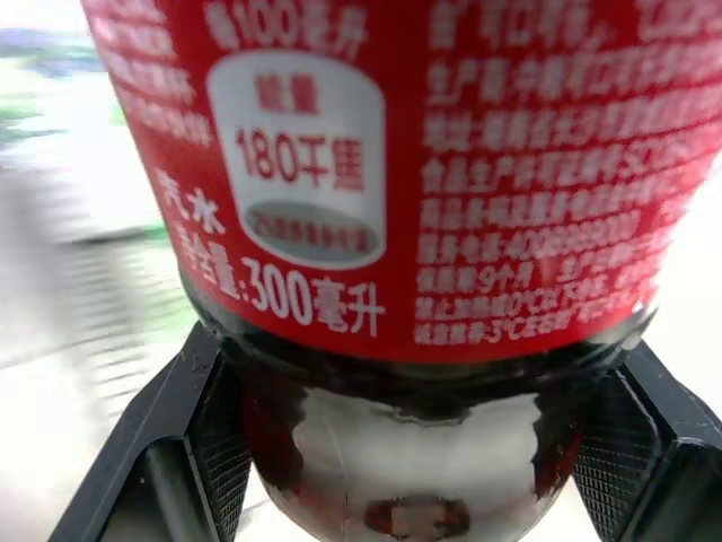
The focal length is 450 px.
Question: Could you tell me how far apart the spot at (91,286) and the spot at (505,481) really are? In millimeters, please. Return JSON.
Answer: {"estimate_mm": 330}

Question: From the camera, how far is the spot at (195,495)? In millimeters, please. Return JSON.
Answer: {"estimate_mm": 63}

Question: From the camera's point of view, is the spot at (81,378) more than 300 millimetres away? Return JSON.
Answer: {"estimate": false}

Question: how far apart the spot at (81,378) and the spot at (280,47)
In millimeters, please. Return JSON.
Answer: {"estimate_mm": 269}

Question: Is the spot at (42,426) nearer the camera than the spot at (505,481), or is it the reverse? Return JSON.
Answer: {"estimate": "spot at (505,481)"}

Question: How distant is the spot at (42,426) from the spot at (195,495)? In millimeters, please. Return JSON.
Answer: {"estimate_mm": 216}

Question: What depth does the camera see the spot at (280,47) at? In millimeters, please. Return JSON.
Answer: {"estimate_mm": 37}

